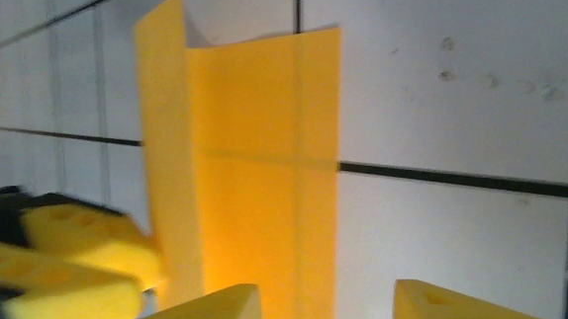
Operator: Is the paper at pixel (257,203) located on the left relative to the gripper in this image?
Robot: yes
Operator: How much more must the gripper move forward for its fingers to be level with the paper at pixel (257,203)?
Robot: ~0.086 m
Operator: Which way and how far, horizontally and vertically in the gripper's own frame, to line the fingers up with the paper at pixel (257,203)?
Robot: 0.030 m to the left, then 0.029 m down
